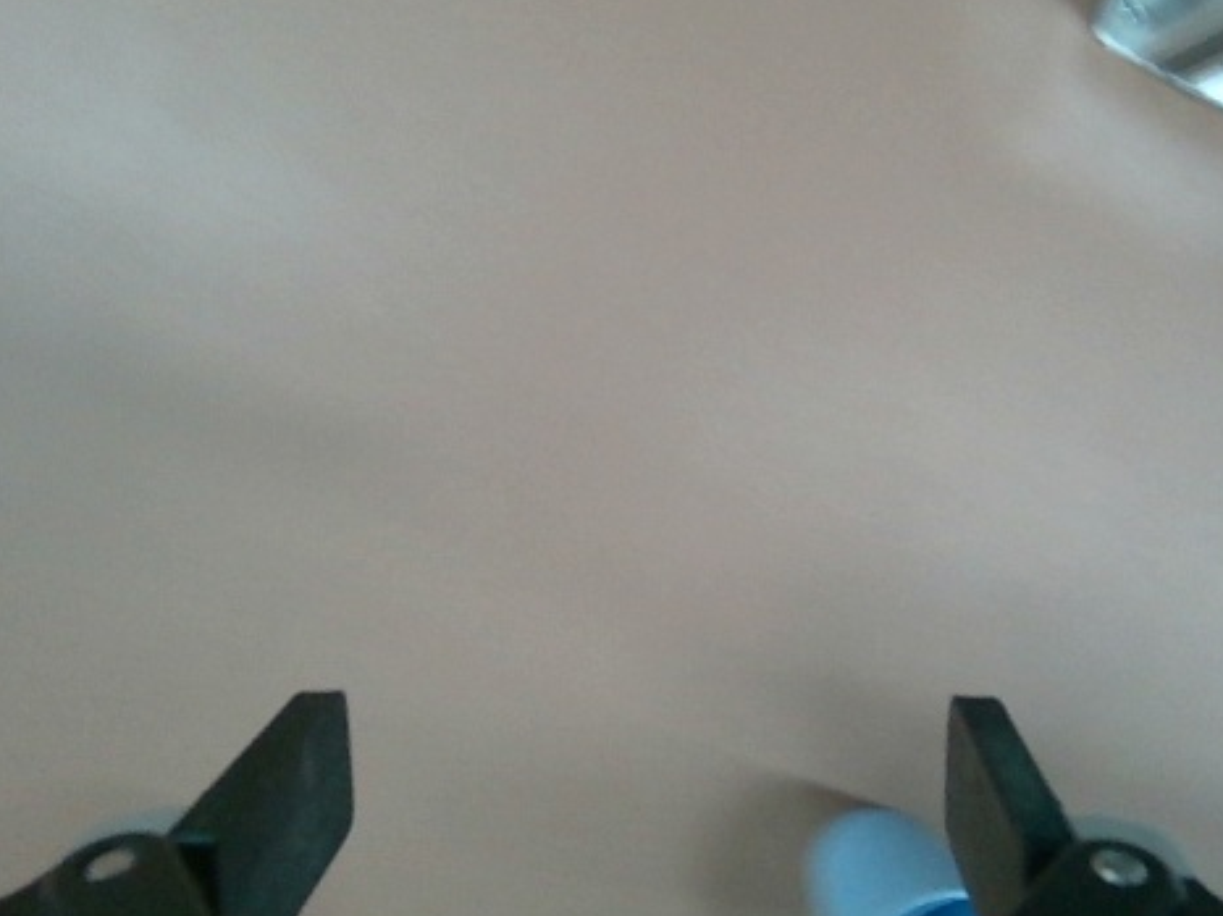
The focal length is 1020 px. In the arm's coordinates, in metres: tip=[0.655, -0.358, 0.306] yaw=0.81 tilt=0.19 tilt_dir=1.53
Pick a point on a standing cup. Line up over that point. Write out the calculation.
Standing cup: at (875, 909)
Where the gripper would land: (598, 534)
Offset right in the picture ≈ 0.103 m
Offset up in the picture ≈ -0.140 m
Picture right, in the arm's axes = (cos(yaw), sin(yaw)) = (cos(0.81), sin(0.81)) = (0.689, 0.724)
Picture up, in the arm's axes = (-sin(yaw), cos(yaw)) = (-0.724, 0.689)
Move = offset right * picture right + offset up * picture up = 0.103 * (0.689, 0.724) + (-0.140) * (-0.724, 0.689) = (0.172, -0.022) m
Target = tip + move = (0.655, -0.358) + (0.172, -0.022) = (0.827, -0.380) m
Distance to move = sqrt(0.172^2 + (-0.022)^2) = 0.173 m
Lined up before the move (within 0.02 m)? 0.173 >= 0.02, so no
